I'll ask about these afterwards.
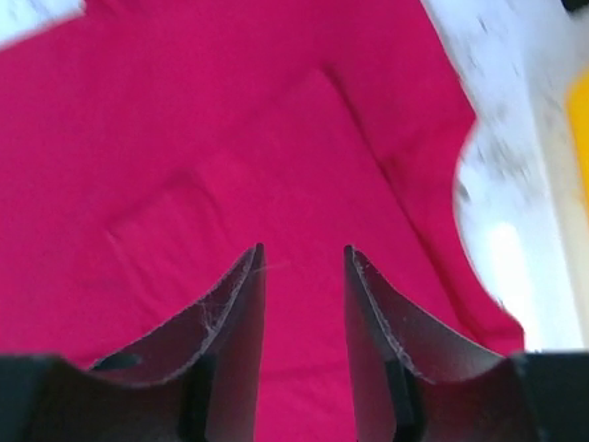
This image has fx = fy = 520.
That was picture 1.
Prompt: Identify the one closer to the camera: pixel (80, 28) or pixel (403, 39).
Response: pixel (403, 39)

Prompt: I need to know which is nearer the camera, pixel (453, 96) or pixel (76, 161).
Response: pixel (453, 96)

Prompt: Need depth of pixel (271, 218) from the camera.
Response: 33.5 centimetres

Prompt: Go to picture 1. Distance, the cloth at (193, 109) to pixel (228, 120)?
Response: 2.6 centimetres

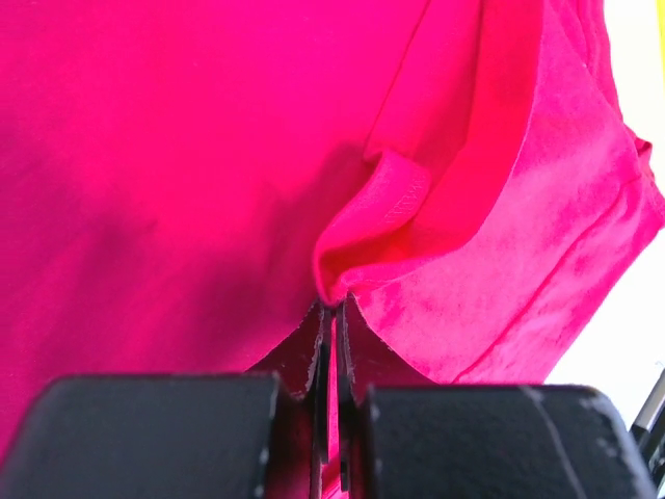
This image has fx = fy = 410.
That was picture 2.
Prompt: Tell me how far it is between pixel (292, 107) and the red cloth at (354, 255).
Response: 5.6 centimetres

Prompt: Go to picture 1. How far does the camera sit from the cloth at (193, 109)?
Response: 34.1 centimetres

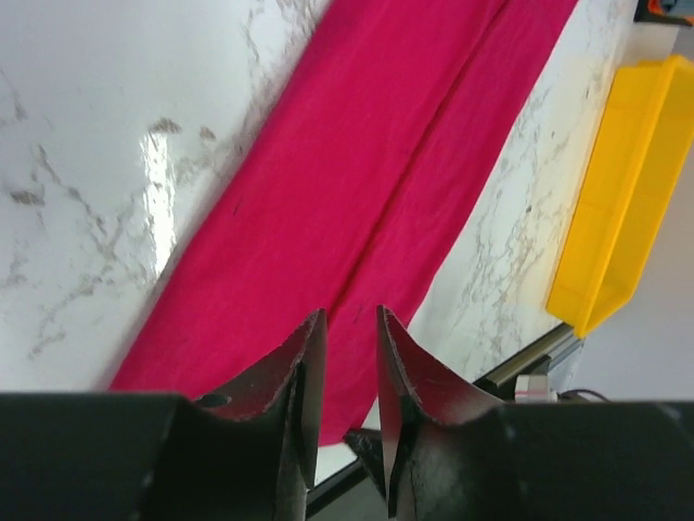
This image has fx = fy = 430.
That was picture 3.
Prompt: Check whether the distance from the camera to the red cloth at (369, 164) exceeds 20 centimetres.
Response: yep

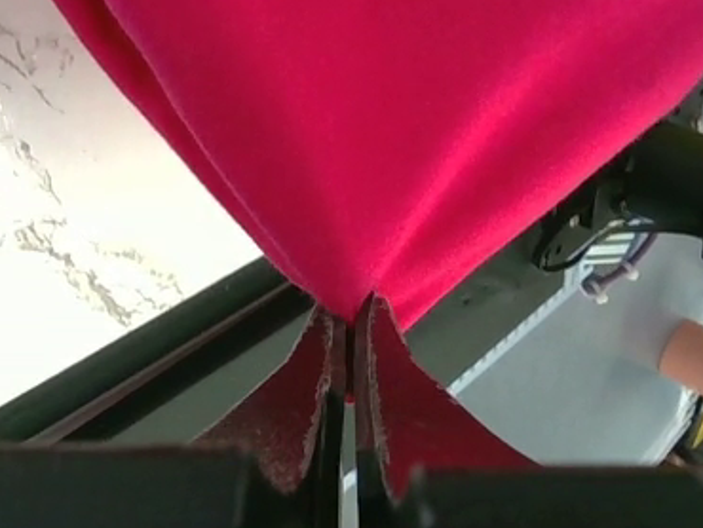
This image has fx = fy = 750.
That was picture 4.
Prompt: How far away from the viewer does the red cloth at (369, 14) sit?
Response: 16.9 centimetres

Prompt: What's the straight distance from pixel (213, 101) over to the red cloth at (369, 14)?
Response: 4.8 centimetres

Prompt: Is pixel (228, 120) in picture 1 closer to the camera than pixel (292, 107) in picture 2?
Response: nope

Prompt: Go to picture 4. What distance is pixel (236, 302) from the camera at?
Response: 28.4 centimetres

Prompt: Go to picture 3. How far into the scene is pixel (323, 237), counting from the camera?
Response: 27.7 centimetres

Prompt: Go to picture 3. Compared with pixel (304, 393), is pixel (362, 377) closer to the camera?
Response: nope

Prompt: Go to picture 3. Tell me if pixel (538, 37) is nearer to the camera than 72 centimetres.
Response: yep

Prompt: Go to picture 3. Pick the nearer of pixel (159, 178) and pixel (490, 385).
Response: pixel (159, 178)

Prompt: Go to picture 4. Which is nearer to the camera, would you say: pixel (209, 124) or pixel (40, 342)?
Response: pixel (209, 124)

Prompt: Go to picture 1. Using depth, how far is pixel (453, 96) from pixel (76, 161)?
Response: 26.1 centimetres

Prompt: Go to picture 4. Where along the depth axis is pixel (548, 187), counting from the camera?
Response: 17.5 centimetres

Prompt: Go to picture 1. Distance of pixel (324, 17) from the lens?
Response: 31.2 centimetres

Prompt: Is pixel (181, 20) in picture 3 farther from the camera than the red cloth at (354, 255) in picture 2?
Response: yep

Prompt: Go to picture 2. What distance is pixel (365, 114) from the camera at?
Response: 14.8 centimetres

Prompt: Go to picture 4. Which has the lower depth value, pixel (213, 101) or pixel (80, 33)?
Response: pixel (213, 101)

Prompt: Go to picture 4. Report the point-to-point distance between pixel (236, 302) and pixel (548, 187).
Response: 14.5 centimetres

